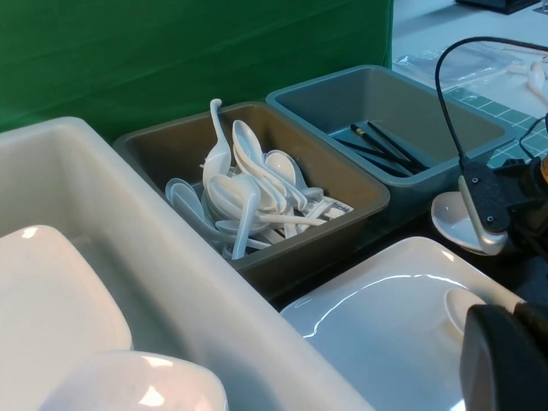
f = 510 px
**Is the spot at (249,59) farther from the camera than the spot at (156,250), or is it the other way around?
A: the spot at (156,250) B: the spot at (249,59)**
B

**Can you tell how far the spot at (448,57) is from the camera?
A: 57 cm B: 113 cm**
B

**Say the depth of the spot at (41,184).
A: 134 cm B: 61 cm C: 90 cm D: 198 cm**
B

